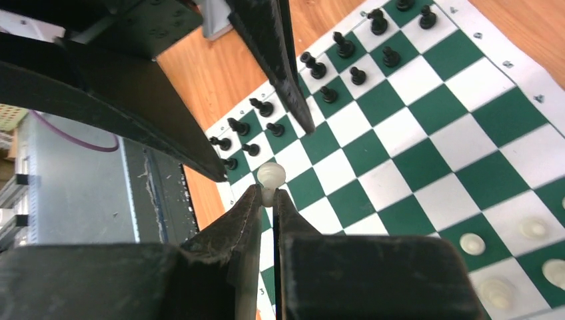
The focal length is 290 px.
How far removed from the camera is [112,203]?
504mm

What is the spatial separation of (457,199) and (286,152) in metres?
0.176

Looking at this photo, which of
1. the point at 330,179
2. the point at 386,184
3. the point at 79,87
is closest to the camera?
the point at 79,87

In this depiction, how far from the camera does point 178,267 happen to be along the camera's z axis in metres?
0.032

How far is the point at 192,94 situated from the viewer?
44.5cm

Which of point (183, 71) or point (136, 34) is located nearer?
point (136, 34)

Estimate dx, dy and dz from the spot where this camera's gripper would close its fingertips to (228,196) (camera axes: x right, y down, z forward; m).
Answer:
(-0.060, 0.031, 0.219)

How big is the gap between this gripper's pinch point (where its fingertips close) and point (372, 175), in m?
0.160

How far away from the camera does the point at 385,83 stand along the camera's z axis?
0.287m

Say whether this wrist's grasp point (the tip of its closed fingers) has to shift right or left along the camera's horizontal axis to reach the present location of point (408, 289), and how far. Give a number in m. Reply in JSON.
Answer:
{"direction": "right", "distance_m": 0.019}

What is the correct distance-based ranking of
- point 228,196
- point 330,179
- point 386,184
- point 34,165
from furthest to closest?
point 34,165
point 228,196
point 330,179
point 386,184

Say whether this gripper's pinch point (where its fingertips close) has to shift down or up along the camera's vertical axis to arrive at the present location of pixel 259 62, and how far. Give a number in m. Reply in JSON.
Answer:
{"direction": "up", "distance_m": 0.057}

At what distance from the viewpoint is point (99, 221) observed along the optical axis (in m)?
0.515

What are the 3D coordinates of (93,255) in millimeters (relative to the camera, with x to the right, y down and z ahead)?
(-21, 11, 33)

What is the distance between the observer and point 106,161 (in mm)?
542

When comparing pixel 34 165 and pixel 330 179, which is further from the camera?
pixel 34 165

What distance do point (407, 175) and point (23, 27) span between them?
491mm

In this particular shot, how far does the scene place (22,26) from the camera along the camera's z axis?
36.2 centimetres

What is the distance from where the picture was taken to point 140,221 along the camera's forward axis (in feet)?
1.480

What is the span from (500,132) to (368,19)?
159 mm

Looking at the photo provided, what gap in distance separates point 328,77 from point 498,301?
251mm

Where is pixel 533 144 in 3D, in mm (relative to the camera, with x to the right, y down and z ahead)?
(195, -11, 218)

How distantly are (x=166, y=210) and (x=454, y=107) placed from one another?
391 millimetres

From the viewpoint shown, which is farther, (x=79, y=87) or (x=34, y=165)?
(x=34, y=165)

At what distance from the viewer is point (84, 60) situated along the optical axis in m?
0.111

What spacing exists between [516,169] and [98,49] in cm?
28.6

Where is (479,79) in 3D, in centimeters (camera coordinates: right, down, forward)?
(17.2, -6.8, 24.4)
